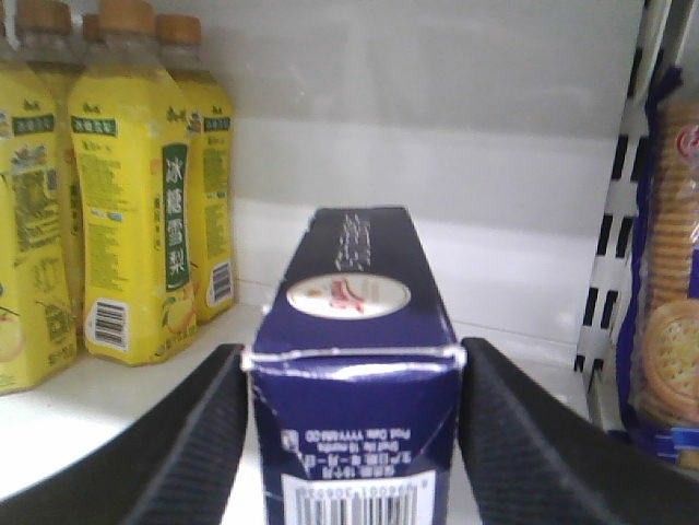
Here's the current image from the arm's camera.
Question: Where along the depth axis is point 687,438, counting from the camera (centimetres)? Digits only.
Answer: 26.1

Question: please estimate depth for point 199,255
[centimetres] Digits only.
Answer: 38.5

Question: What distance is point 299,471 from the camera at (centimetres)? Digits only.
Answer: 10.7

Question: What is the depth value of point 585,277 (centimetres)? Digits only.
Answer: 36.0

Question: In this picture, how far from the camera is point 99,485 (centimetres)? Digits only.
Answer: 6.5

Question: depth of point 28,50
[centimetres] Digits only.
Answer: 32.0

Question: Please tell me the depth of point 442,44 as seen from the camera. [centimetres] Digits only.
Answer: 35.6

